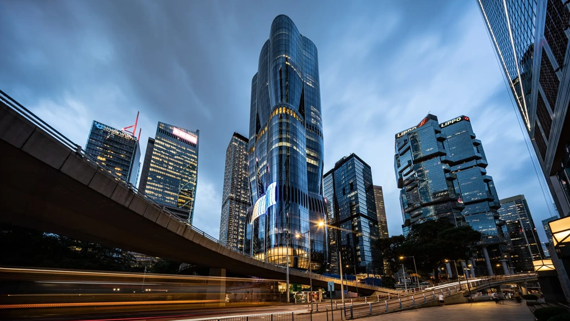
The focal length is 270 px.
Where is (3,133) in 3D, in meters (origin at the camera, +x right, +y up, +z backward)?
(-12.24, 1.18, -11.56)

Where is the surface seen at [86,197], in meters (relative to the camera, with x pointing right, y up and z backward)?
(-12.31, -2.25, -16.45)

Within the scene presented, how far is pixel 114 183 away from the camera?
16.7m

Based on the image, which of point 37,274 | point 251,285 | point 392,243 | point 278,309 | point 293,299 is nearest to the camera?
point 37,274

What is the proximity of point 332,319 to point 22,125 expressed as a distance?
20833 mm

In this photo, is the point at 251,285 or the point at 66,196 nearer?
the point at 66,196

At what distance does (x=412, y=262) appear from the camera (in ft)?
239

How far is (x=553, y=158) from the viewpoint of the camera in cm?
2774

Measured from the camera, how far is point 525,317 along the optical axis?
1689 cm

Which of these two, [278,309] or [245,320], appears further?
[278,309]

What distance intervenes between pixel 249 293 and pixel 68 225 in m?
23.7

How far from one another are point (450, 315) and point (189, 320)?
772 inches

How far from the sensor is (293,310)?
26.0m

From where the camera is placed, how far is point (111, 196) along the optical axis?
16732 millimetres

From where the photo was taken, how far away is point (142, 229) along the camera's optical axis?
73.0 ft

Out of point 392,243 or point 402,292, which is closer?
point 402,292

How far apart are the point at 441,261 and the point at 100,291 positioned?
3013 inches

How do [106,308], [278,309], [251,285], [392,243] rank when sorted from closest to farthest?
[106,308] < [278,309] < [251,285] < [392,243]

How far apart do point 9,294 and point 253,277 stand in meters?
56.2

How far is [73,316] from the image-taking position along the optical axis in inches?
574

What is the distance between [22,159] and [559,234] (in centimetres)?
2439

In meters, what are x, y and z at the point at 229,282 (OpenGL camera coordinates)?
(-6.91, -15.12, -33.00)

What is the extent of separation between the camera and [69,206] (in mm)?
17267
